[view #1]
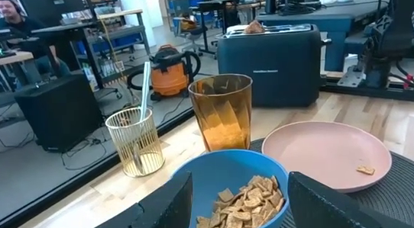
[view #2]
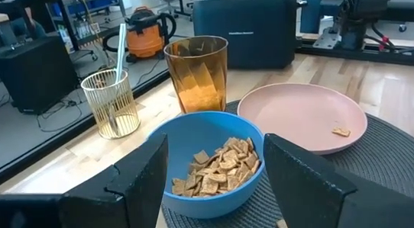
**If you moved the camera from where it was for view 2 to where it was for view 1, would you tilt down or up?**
up

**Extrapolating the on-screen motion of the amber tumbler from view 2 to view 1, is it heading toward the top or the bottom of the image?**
the bottom

